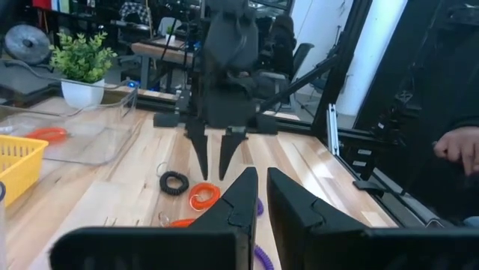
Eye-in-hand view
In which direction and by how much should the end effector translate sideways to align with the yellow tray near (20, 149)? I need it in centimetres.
30.0cm to the left.
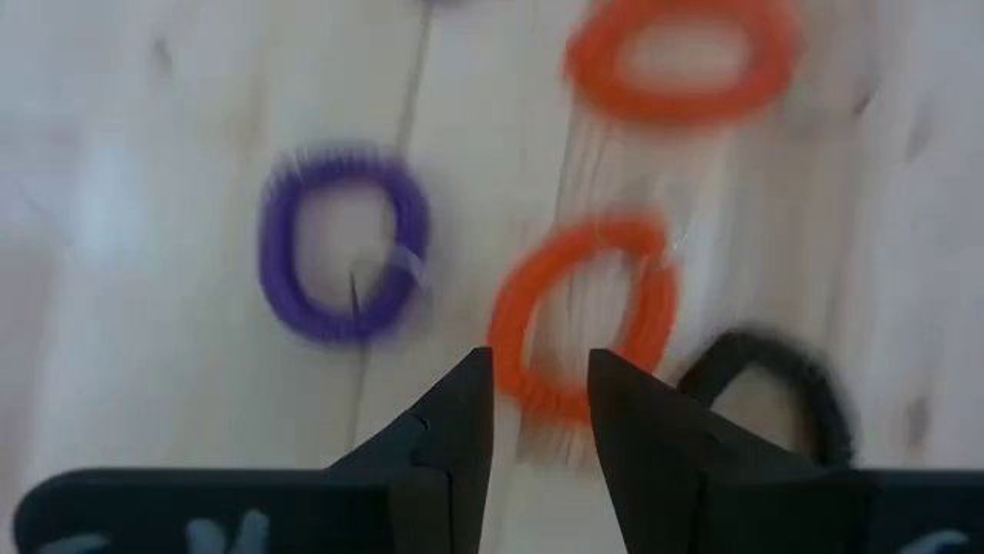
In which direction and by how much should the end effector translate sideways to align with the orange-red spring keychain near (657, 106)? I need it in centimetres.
3.3cm to the right.
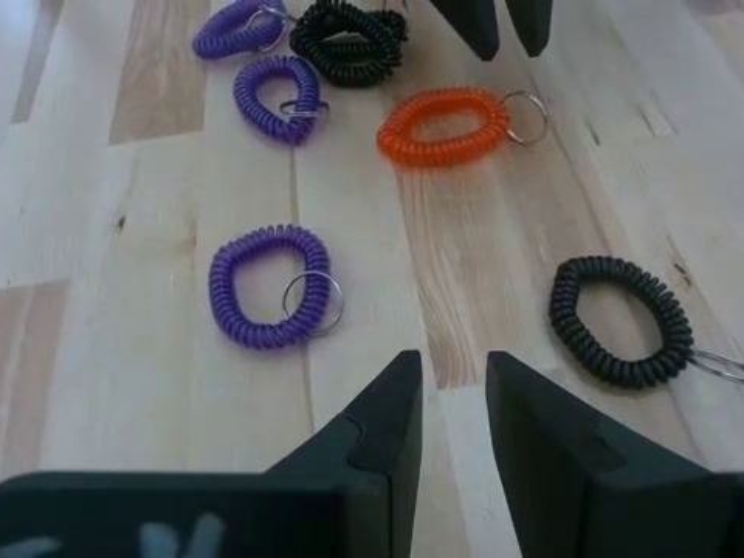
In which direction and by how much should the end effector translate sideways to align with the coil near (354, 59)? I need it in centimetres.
3.9cm to the left.
